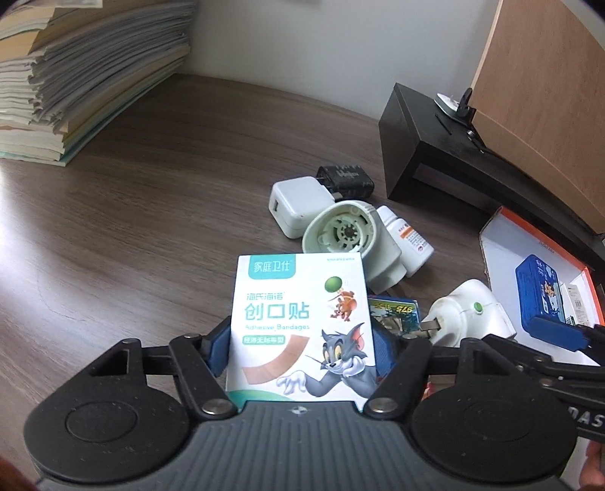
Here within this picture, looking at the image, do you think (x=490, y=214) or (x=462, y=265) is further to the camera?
(x=490, y=214)

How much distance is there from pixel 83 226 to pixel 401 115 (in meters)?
0.342

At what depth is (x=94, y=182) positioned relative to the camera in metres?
0.204

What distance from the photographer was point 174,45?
30.3 centimetres

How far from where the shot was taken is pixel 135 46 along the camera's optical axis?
225 millimetres

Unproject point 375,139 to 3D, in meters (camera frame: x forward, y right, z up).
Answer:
(0.354, 0.101, 0.163)

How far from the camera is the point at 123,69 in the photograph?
0.227 meters

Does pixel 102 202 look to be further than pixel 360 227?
Yes

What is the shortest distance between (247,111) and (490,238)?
34.2 cm

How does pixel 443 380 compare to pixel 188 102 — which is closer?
pixel 443 380

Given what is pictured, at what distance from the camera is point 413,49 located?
1.005 ft

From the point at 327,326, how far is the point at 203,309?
0.084m

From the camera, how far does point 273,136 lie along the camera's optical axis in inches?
11.74

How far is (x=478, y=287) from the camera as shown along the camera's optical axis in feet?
0.579

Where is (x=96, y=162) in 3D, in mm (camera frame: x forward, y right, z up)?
(218, -207, 96)

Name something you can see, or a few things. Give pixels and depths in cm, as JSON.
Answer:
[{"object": "white USB charger", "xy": [295, 208], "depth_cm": 20.0}, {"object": "colourful card", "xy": [395, 314], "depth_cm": 17.7}, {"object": "wooden desk", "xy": [151, 196], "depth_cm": 21.0}, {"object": "small white pill bottle", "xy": [407, 242], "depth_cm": 20.5}, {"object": "black plug adapter", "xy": [346, 181], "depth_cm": 24.3}]

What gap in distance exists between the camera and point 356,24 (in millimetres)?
295

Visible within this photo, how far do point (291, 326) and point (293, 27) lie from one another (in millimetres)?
414
